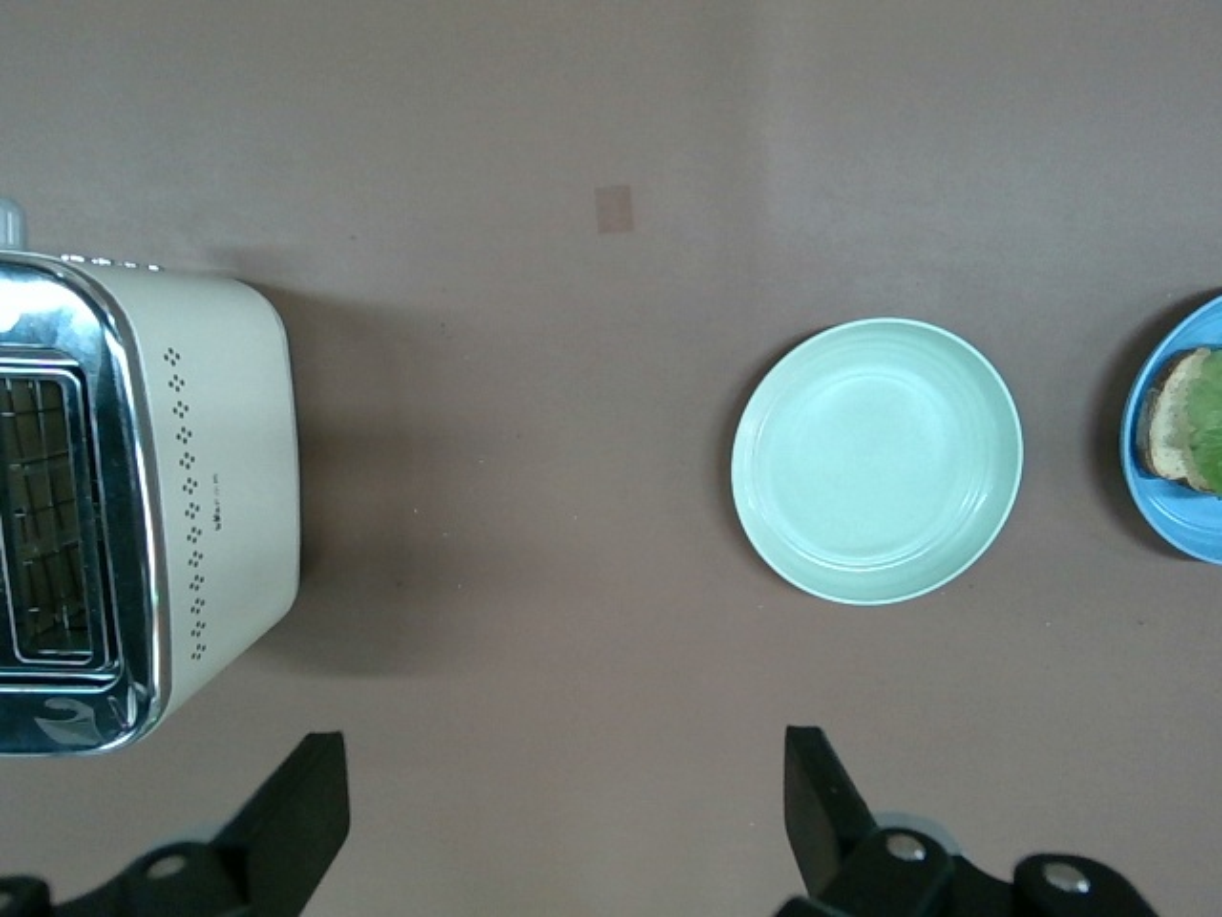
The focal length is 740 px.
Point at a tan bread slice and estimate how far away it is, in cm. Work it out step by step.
Location: (1165, 411)
Opposite edges: (1173, 358), (1175, 480)
Span in pixels = √((1175 − 1173)² + (480 − 358)²) = 122 px
Real span ≈ 8.4 cm
Depth = focal length × real span ÷ span in pixels = 740 × 8.4 ÷ 122 = 51.0 cm
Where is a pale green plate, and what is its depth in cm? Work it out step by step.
Location: (875, 469)
Opposite edges: (746, 526), (1009, 395)
Span in pixels = √((1009 − 746)² + (526 − 395)²) = 294 px
Real span ≈ 19.7 cm
Depth = focal length × real span ÷ span in pixels = 740 × 19.7 ÷ 294 = 49.6 cm
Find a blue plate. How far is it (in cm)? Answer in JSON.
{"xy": [1180, 514], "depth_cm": 51.9}
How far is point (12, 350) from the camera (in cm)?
32.8
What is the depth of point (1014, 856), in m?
0.58
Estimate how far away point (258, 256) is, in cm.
49.6
